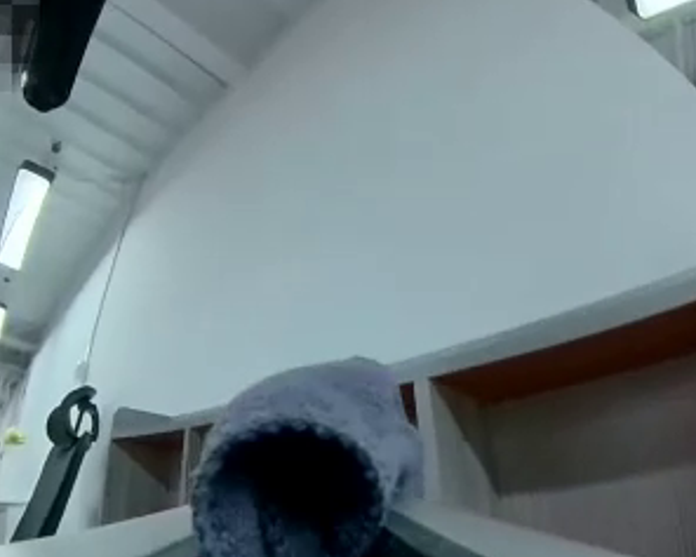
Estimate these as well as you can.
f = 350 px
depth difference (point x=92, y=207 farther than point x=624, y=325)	185.6 centimetres
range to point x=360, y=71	74.3 centimetres
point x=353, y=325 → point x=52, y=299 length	365.7 centimetres
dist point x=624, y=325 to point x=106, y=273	200.1 centimetres
